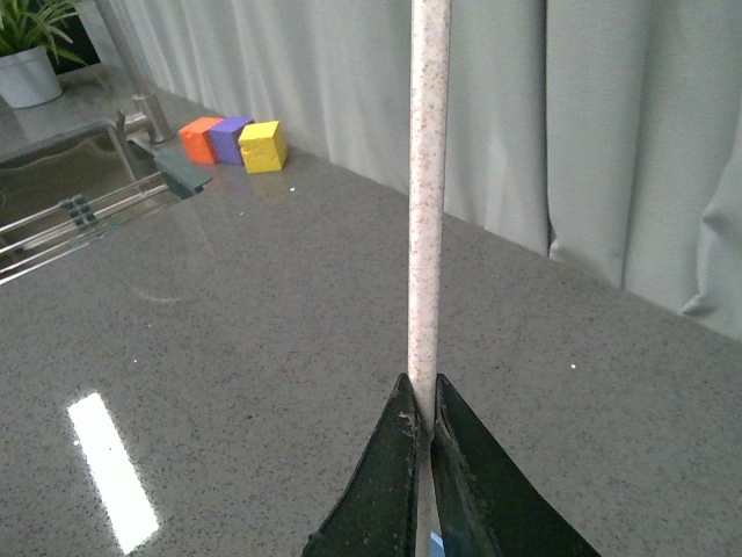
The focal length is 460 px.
the yellow block at column 263, row 150 est. width - 7.4 cm
closest between the yellow block at column 263, row 150 and the potted plant at column 29, row 70 - the yellow block
measured distance the potted plant at column 29, row 70 to the yellow block at column 263, row 150 - 96.1 cm
